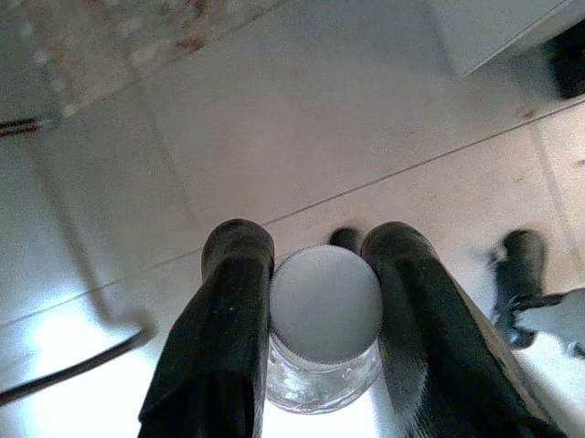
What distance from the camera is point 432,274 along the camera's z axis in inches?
2.83

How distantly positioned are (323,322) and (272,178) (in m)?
0.58

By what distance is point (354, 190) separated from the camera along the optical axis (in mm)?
638

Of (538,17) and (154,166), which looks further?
(154,166)

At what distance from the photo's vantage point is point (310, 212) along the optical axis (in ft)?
2.13

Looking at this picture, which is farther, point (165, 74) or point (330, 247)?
point (165, 74)

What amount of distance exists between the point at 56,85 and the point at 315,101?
0.46 meters

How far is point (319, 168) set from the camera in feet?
2.10

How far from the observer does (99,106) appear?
663mm

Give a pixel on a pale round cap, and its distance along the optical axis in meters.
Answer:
(326, 306), 0.080 meters

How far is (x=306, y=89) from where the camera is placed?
627 millimetres

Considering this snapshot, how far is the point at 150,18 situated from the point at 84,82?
163 mm

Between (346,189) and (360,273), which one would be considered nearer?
(360,273)

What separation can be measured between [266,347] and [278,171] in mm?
580

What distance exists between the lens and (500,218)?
0.63 m

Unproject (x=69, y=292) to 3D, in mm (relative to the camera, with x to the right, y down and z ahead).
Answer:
(-433, 141, 713)

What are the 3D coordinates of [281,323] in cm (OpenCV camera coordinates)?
(-0.3, 2.3, 8.1)

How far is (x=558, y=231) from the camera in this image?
0.62 meters
